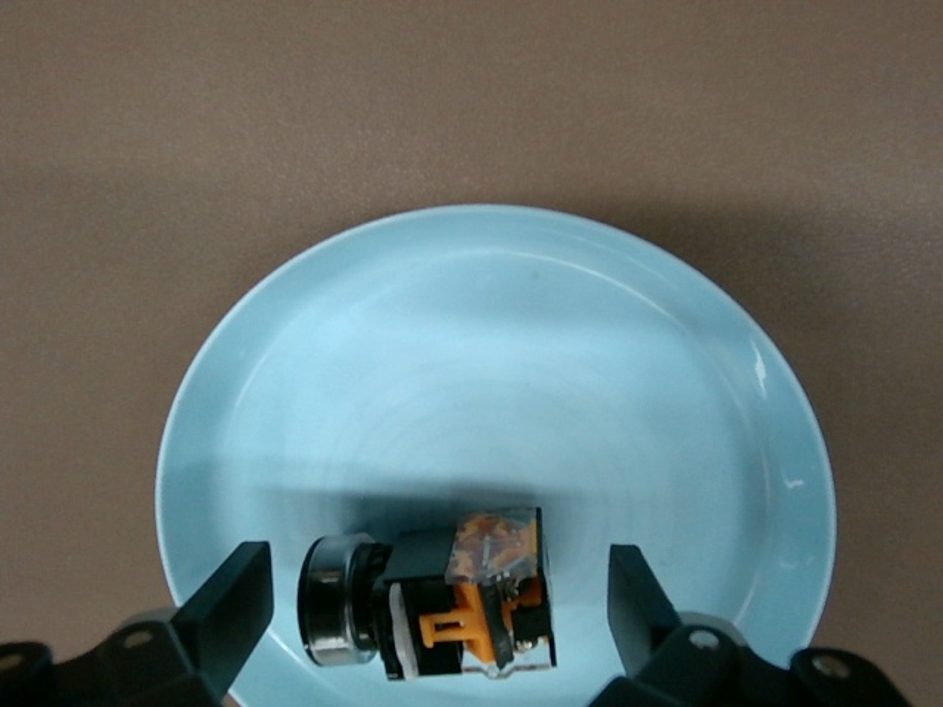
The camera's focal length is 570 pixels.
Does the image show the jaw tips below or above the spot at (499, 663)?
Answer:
In the image, the jaw tips are above the spot at (499, 663).
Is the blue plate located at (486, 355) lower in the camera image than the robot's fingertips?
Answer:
No.
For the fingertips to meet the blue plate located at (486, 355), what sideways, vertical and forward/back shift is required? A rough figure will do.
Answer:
It's 13 mm right, 63 mm up and 2 mm forward.
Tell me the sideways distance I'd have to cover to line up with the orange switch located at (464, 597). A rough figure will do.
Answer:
Best guess: 8 mm right.
